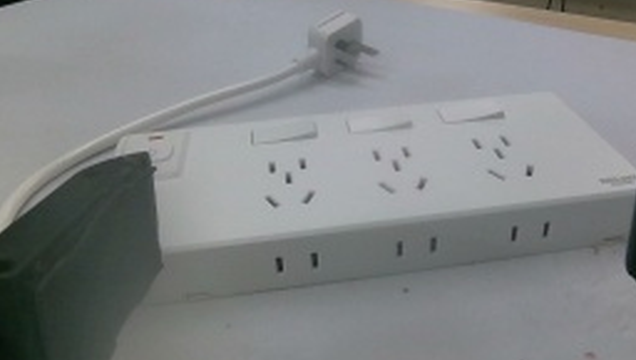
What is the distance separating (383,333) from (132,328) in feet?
0.283

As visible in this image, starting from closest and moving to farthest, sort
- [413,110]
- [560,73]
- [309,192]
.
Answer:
[309,192]
[413,110]
[560,73]

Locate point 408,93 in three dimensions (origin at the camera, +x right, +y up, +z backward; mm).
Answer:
(56, 54, -328)

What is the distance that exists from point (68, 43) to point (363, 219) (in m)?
0.344

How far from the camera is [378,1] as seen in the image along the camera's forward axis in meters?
0.482

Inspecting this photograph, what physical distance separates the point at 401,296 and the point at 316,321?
3.2cm

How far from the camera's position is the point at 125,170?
8.9 centimetres

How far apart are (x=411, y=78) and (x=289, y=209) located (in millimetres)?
178

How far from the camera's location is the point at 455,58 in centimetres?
36.6

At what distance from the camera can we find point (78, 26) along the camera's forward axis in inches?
18.34

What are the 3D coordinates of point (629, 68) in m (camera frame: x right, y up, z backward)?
(0.204, 0.073, -0.338)

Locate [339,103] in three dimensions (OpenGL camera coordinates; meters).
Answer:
(0.013, 0.046, -0.321)

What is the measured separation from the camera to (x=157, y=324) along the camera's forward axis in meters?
0.194

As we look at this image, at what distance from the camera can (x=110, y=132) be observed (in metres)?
0.293

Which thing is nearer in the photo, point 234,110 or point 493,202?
point 493,202

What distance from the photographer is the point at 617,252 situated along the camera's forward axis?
0.676 feet

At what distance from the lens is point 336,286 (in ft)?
0.664

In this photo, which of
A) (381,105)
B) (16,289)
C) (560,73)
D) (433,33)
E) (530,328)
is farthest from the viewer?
(433,33)

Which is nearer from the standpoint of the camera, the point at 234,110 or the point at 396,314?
the point at 396,314

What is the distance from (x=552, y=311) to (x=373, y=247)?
0.065 meters

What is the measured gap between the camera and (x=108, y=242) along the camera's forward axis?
0.079 m

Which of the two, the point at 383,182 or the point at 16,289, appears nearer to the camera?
the point at 16,289

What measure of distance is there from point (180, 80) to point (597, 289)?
0.277 meters
